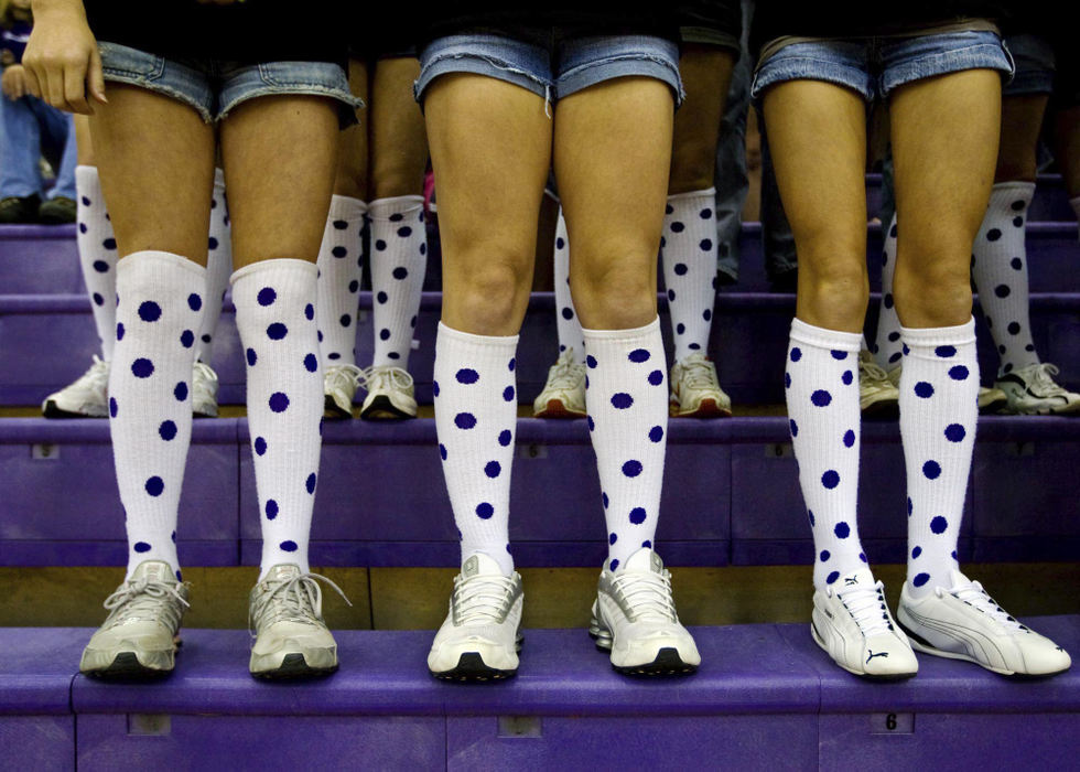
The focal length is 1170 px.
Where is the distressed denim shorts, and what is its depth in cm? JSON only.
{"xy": [551, 61], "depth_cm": 133.7}
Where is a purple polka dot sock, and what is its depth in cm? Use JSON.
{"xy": [153, 395], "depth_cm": 131.3}
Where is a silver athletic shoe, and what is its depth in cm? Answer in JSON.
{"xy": [479, 625], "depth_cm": 130.4}
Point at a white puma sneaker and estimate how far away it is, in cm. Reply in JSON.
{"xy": [975, 630], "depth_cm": 133.4}
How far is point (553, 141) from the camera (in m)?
1.35
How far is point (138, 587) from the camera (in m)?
1.32
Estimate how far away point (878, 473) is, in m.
1.61
